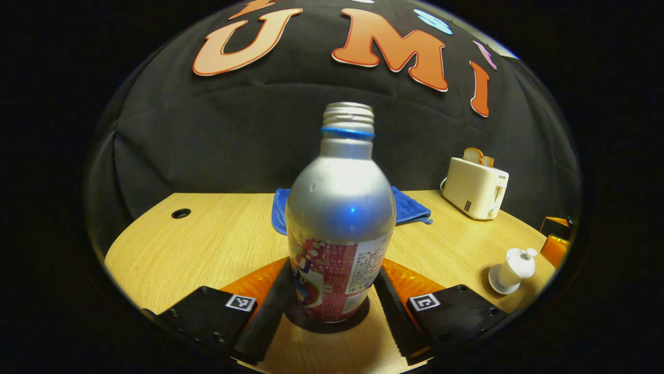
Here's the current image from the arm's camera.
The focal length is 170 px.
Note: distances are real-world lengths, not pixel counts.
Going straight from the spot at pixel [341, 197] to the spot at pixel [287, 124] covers 26.1cm.
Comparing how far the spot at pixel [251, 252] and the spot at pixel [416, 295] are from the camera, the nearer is the spot at pixel [416, 295].
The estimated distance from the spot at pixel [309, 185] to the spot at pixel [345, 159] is 2.2cm.
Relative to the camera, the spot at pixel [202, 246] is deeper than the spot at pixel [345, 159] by 11.2cm.
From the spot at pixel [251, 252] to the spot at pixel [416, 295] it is 21.6cm.
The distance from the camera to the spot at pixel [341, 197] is 7.0cm.
